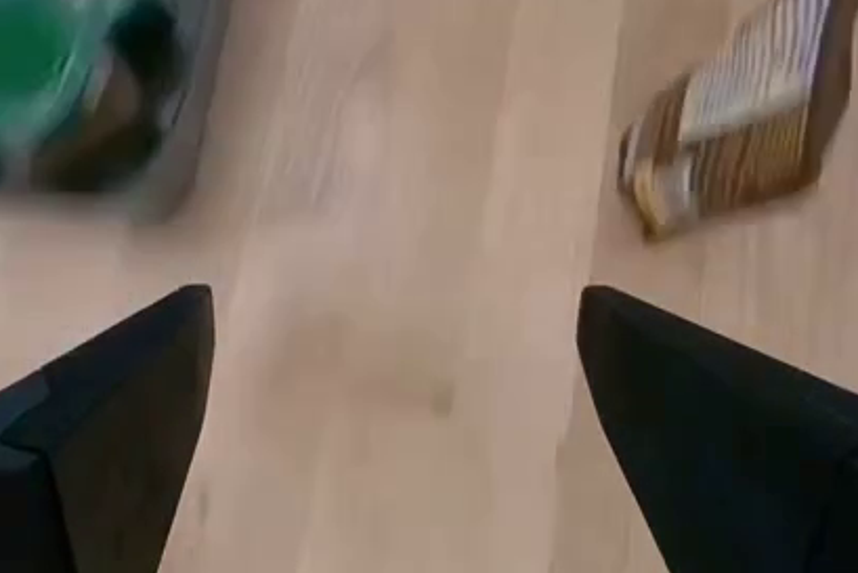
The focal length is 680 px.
What forward advance puts the fingertips level with the brown packet @ [722, 147]? -> About 111 millimetres
What forward advance puts the fingertips level with the green lid @ [9, 43]? -> About 81 millimetres
To center the green lid @ [9, 43] on the gripper's axis, what sideways and vertical motion is required? -> Left: 94 millimetres, up: 35 millimetres
Quick one: lateral offset from the jaws to the brown packet @ [722, 147]? -> Right: 112 millimetres
